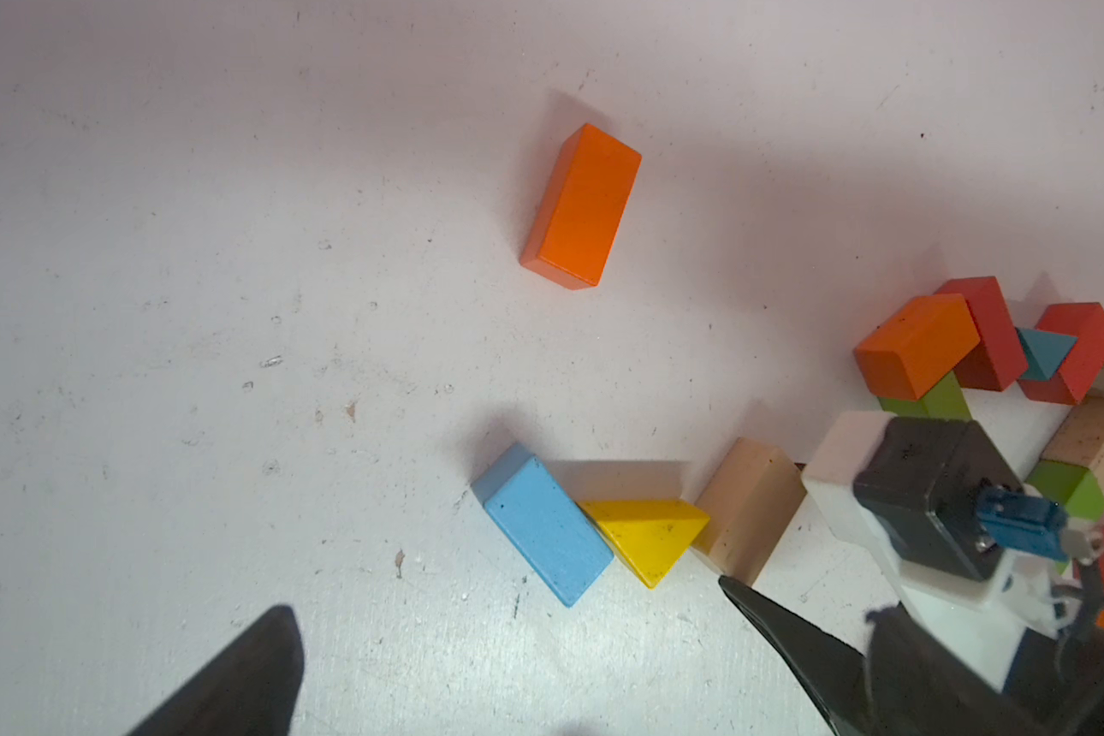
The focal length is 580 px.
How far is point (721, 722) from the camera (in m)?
0.292
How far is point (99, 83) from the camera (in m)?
0.208
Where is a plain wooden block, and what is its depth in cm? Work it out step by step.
Position in the image: (752, 496)
Edges: (712, 564), (780, 449)
Apparent size = √((780 - 712)² + (564 - 449)²) = 134 px
Actual size ≈ 5.9 cm
Depth = focal length · actual size / apparent size = 580 · 5.9 / 134 = 25.5 cm
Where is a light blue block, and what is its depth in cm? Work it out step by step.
Position in the image: (535, 513)
Edges: (516, 547), (572, 500)
Apparent size = √((572 - 516)² + (547 - 500)²) = 73 px
Actual size ≈ 2.8 cm
Depth = focal length · actual size / apparent size = 580 · 2.8 / 73 = 22.2 cm
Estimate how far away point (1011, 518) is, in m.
0.172
